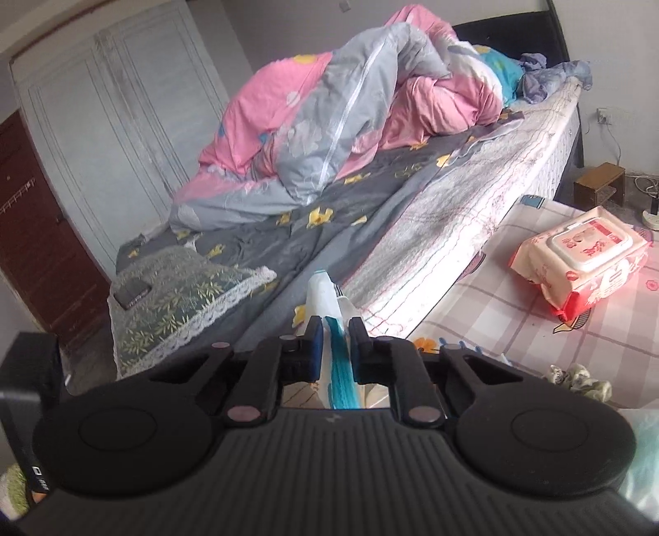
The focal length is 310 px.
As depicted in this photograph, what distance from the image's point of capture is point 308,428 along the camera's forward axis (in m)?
0.05

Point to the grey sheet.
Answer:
(288, 248)

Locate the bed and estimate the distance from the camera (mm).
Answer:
[412,215], 537 mm

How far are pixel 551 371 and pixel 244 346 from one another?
1.139ft

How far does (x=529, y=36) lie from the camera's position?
1.05m

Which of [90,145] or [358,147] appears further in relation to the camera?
[90,145]

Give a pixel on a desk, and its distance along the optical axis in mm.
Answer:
(515, 297), 337 mm

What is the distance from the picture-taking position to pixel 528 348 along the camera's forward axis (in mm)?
278

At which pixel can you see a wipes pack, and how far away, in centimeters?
(585, 264), 26.1 centimeters

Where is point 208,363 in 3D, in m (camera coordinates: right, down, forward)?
(-0.036, 0.032, 0.080)

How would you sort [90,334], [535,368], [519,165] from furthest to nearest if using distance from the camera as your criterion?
1. [90,334]
2. [519,165]
3. [535,368]

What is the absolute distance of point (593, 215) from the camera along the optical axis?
31.5 centimetres

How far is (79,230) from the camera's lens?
1844 millimetres

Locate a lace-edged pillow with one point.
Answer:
(181, 305)

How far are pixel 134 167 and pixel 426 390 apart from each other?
268.3 cm

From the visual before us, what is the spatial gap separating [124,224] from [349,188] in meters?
2.20

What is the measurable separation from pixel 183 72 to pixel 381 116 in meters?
2.28

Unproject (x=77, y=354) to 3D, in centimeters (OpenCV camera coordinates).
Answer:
(-220.8, 87.1, 186.5)

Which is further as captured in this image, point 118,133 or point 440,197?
point 118,133

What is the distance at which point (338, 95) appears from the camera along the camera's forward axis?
2.323 ft

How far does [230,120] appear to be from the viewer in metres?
1.05

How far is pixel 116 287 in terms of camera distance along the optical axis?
0.65m
